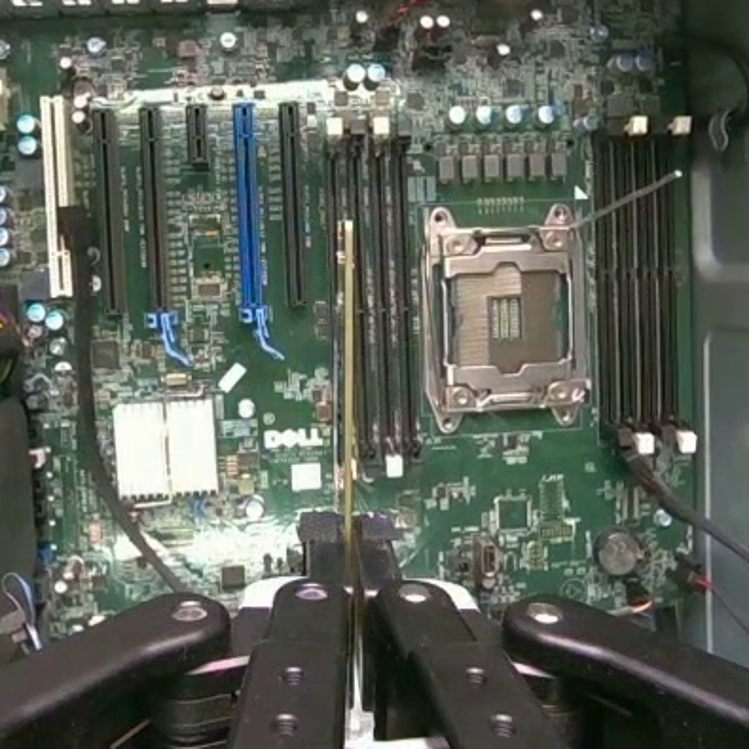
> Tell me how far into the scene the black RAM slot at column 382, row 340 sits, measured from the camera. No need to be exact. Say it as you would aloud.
Thirty-four centimetres.
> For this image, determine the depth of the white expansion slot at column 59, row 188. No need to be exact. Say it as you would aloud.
Thirty-two centimetres.
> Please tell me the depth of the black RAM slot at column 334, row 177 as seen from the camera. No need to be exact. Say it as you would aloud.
Thirty-four centimetres.
